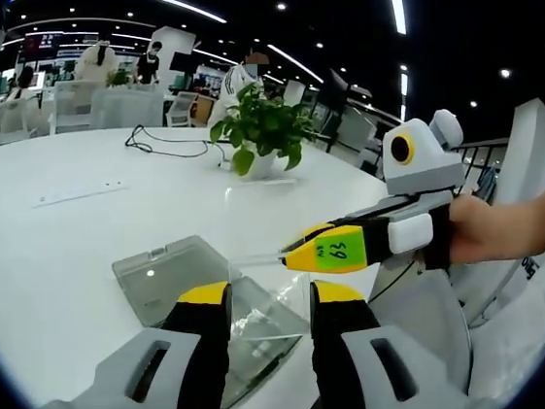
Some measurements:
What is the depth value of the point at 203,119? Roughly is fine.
The depth is 162 inches.
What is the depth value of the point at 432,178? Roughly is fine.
The depth is 5 inches.
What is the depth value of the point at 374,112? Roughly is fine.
The depth is 186 inches.
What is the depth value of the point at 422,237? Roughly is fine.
The depth is 4 inches.
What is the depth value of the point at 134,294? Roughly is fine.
The depth is 8 inches.
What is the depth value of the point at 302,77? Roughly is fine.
The depth is 185 inches.
